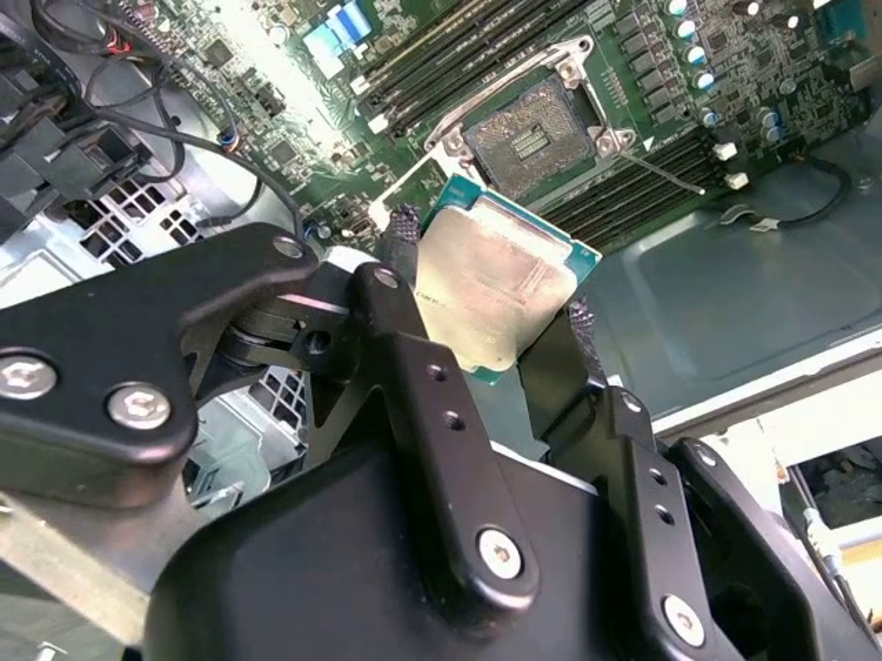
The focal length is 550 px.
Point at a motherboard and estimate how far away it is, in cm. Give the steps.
Position in the image: (611, 116)
Edges: (240, 126), (852, 126)
Span in the image = 852 - 240 = 612 px
Physical span ~ 33.9 cm
Distance = focal length * physical span / span in the image = 550 * 33.9 / 612 = 30.5 cm
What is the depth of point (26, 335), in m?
0.062
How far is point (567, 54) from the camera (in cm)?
27.8
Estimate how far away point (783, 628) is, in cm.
8.3
